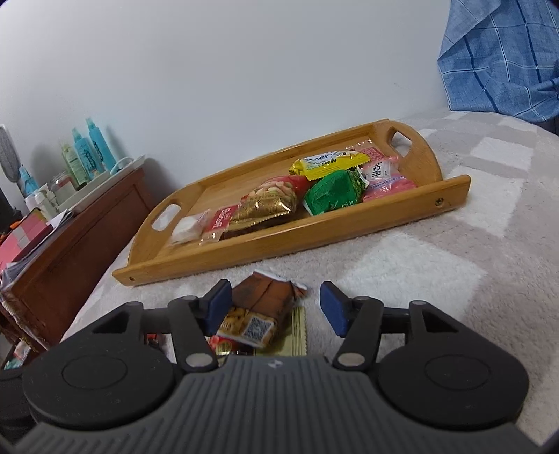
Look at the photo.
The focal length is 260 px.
camera depth of the spot at (289, 52) ... 50.4 cm.
farther item, the brown nut packet at (262, 307) vs the spot at (202, 118) ... The spot at (202, 118).
the spot at (290, 72)-the spot at (327, 256) closer to camera ... The spot at (327, 256).
the spot at (71, 249) vs the spot at (177, 18) farther ... The spot at (177, 18).
real distance the brown nut packet at (262, 307) to the spot at (417, 120) ... 47.7 cm.
lens-to-spot at (417, 120) distance ... 43.0 cm.
